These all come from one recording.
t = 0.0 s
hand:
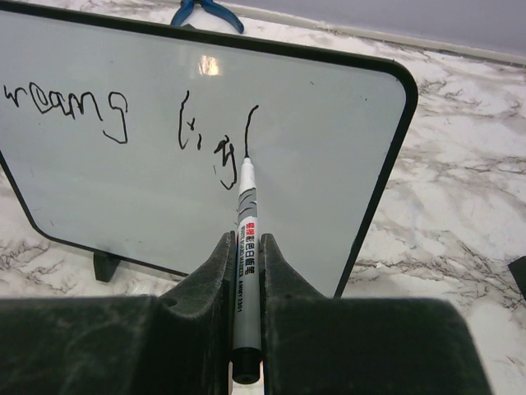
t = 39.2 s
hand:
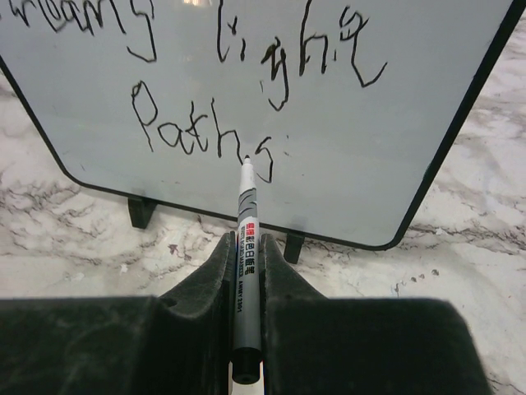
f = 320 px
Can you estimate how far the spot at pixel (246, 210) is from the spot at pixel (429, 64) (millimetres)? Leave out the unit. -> 110
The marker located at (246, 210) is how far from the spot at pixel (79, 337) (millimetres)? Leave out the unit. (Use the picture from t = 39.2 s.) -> 125
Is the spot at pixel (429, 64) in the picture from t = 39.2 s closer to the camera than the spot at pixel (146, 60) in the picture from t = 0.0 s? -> Yep
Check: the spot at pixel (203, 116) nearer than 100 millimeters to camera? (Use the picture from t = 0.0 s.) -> Nope
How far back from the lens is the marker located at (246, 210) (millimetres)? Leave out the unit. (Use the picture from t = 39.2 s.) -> 156
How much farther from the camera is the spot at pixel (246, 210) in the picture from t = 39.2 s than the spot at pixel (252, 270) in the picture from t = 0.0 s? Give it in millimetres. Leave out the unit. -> 39
